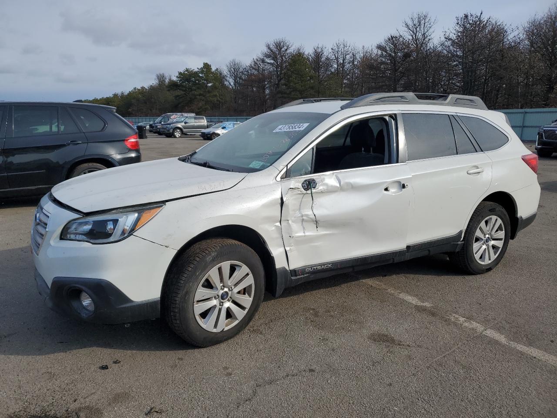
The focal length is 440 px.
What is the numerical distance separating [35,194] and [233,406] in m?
5.90

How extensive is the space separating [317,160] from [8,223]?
5243 millimetres

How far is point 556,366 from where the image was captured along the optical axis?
9.86 feet

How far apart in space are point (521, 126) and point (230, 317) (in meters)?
29.4

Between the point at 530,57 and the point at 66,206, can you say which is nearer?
the point at 66,206

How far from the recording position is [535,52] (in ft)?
120

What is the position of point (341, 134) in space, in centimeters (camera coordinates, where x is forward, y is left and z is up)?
(421, -60, 71)

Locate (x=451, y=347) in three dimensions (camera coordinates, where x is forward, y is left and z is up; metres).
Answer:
(3.24, -1.26, -1.02)

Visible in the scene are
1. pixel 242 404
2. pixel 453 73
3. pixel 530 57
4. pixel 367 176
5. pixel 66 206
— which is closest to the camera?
pixel 242 404

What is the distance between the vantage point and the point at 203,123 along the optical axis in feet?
125

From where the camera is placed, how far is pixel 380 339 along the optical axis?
3.35 meters

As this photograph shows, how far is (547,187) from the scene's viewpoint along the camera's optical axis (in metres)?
10.4

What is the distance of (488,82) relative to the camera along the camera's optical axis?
1610 inches

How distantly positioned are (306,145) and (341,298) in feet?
4.89

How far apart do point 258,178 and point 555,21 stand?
1699 inches

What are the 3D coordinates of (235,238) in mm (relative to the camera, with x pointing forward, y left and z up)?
(3342, 324, -225)

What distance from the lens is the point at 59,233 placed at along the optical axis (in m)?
2.93

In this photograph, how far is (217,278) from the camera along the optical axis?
308cm

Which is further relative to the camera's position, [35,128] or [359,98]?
[35,128]

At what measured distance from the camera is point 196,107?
75500 mm

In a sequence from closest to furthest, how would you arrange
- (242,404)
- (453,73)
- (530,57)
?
1. (242,404)
2. (530,57)
3. (453,73)

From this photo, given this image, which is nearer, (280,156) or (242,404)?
(242,404)

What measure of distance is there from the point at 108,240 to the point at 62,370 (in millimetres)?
923
